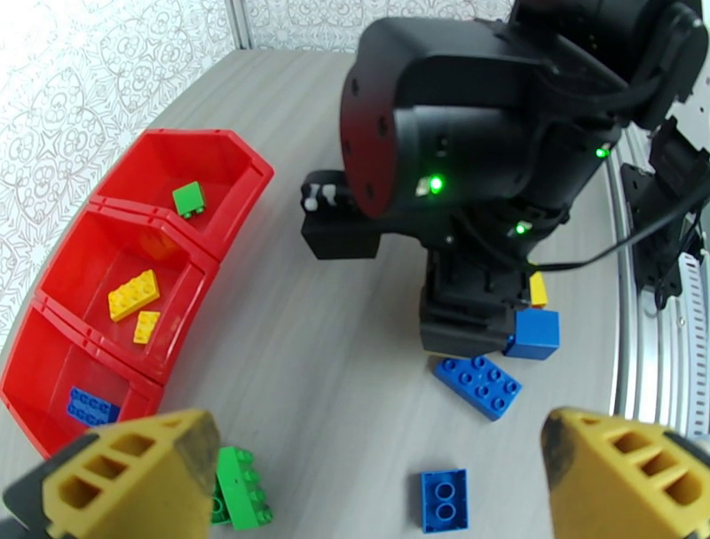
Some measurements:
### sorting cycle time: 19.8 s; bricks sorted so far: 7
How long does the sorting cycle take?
The sorting cycle takes 19.8 s.

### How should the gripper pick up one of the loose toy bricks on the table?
Gently, by two opposite sides

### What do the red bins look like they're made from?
They seem to be made of shiny plastic.

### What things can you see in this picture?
There are toy bricks, red bins, a black robot arm, yellow gripper fingers and a table against a patterned wall.

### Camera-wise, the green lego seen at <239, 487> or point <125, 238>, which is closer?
the green lego seen at <239, 487>

